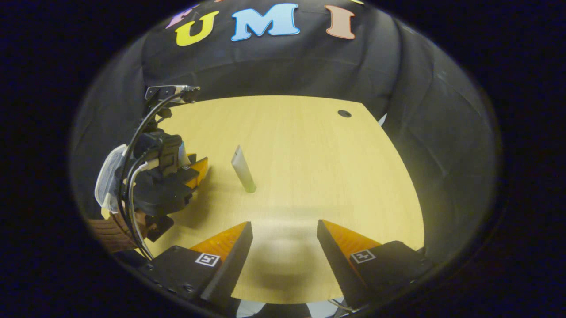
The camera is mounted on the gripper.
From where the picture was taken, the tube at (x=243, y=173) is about 8.3 inches away.
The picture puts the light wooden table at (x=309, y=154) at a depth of 12.7 inches.
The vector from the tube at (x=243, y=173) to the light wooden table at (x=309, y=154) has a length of 6.7 inches.
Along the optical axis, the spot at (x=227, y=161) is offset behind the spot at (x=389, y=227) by 4.7 inches.
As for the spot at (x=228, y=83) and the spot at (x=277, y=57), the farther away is the spot at (x=228, y=83).
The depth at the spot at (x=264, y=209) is 9.3 inches.
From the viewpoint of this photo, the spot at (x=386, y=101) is 23.2 inches away.
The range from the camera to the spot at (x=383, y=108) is 25.0 inches.
